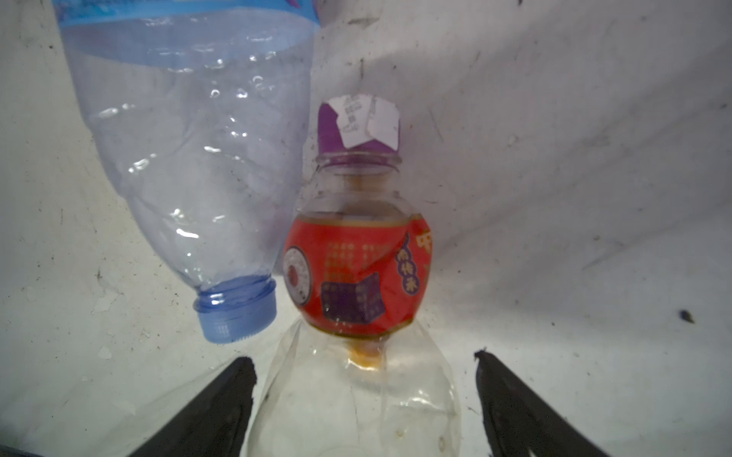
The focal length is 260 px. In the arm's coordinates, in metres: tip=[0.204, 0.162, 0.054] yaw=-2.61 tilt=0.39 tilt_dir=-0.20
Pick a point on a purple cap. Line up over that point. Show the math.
Purple cap: at (329, 134)
Spot straight below the gripper: (382, 308)
Gap right in the picture ≈ -0.013 m
Gap up in the picture ≈ 0.078 m
Picture right, in the arm's axes = (cos(yaw), sin(yaw)) = (cos(-2.61), sin(-2.61)) = (-0.862, -0.507)
Picture up, in the arm's axes = (-sin(yaw), cos(yaw)) = (0.507, -0.862)
Move = gap right × picture right + gap up × picture up = -0.013 × (-0.862, -0.507) + 0.078 × (0.507, -0.862) = (0.051, -0.061) m
Goal = tip + move = (0.204, 0.162) + (0.051, -0.061) = (0.255, 0.101) m
Length of the move = √(0.051² + (-0.061)²) = 0.080 m
Lined up before the move (within 0.02 m)? 0.080 ≥ 0.02, so no
